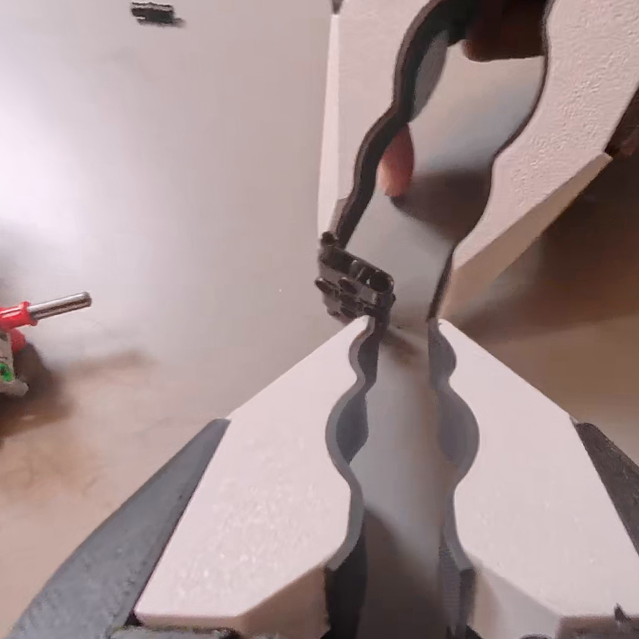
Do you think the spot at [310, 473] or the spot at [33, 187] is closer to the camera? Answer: spot at [310, 473]
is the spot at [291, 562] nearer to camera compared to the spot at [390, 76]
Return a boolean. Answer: True
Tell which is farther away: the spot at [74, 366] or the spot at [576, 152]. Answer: spot at [74, 366]
